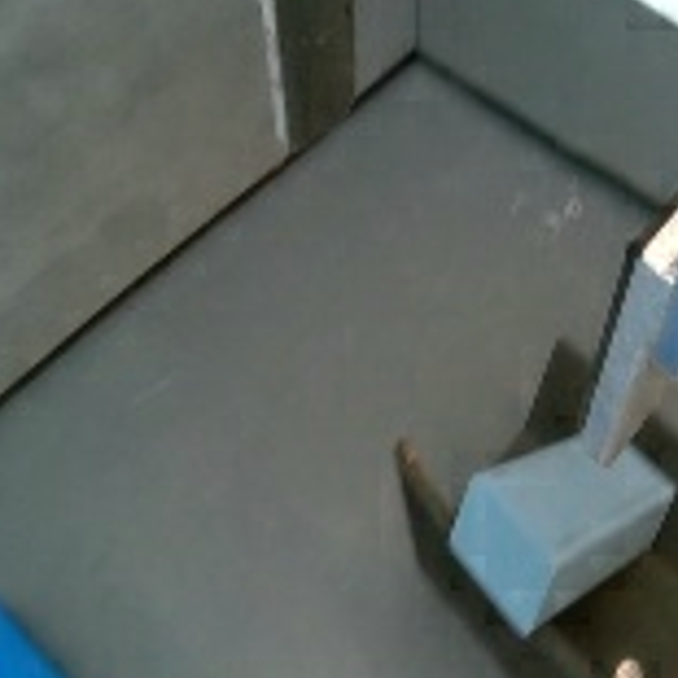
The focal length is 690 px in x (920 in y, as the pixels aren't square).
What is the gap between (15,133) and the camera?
0.45 meters

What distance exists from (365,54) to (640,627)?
37.3 centimetres

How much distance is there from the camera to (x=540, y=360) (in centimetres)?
37.4

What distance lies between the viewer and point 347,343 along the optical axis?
16.24 inches

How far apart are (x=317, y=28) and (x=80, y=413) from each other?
0.34m

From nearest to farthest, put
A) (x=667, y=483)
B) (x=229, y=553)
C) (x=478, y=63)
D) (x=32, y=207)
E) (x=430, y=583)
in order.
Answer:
(x=667, y=483) < (x=430, y=583) < (x=229, y=553) < (x=32, y=207) < (x=478, y=63)

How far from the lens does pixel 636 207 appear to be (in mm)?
418

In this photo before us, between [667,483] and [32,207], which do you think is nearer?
[667,483]

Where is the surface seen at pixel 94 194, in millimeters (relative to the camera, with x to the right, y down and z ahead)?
(-158, -70, 465)

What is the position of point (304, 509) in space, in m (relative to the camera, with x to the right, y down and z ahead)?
(-0.018, 0.067, 0.359)

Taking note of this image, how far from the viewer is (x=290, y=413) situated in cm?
39.4

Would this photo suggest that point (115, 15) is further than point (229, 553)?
Yes

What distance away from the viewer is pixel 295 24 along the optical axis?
0.13 metres

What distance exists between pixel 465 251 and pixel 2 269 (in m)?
0.29

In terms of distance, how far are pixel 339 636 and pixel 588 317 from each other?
0.19 m

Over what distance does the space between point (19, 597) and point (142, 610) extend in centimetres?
7.2

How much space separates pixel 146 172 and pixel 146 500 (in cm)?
17.7

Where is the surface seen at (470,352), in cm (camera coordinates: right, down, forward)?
(7.6, 0.6, 38.9)

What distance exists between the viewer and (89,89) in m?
0.47

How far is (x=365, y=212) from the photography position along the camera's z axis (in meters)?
0.47

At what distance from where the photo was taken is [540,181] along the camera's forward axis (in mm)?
450

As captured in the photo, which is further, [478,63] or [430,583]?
[478,63]

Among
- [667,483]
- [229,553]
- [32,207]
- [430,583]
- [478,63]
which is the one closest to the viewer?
[667,483]
